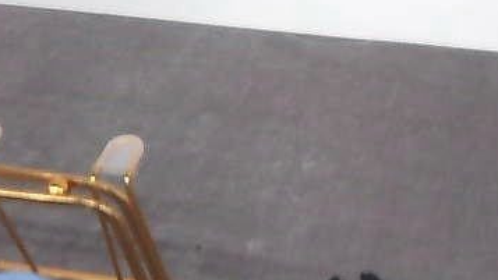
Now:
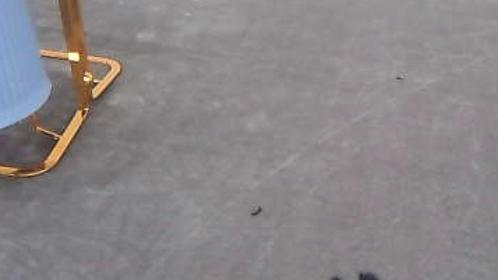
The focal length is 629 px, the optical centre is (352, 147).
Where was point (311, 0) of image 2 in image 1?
[424, 155]
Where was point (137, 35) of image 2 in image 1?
[247, 245]
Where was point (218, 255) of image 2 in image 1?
out of view
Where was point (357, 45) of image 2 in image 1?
[472, 238]
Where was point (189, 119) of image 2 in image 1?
out of view
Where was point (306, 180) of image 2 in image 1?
out of view
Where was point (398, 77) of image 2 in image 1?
out of view
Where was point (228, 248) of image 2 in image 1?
out of view
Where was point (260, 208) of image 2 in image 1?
out of view
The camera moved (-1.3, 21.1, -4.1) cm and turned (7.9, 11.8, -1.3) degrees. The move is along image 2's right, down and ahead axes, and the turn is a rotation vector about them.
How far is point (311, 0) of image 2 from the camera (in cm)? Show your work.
Match in image 1: (424, 155)
Lens distortion: small
Corrected for the turn = (424, 155) rotated by (-7.9, -11.8, 1.3) degrees = (293, 243)
Disparity in y = 243 - 0 = 243 px
Pixels from centre = 243 - 147 = 96 px
Depth = (focal length × move down - pixels from centre × move ahead) / disparity = (629 × 21.1 - 96 × (-4.1)) / 243 = (13271.9 - (-393.6)) / 243 = 13665.5 / 243 = 56.2 cm
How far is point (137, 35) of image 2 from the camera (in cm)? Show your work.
Match in image 1: (247, 245)
Lens distortion: small
Corrected for the turn = (247, 245) rotated by (-7.9, -11.8, 1.3) degrees = (97, 341)
Disparity in y = 341 - 35 = 306 px
Pixels from centre = 341 - 147 = 194 px
Depth = (focal length × move down - pixels from centre × move ahead) / disparity = (629 × 21.1 - 194 × (-4.1)) / 306 = (13271.9 - (-795.4)) / 306 = 14067.3 / 306 = 46.0 cm
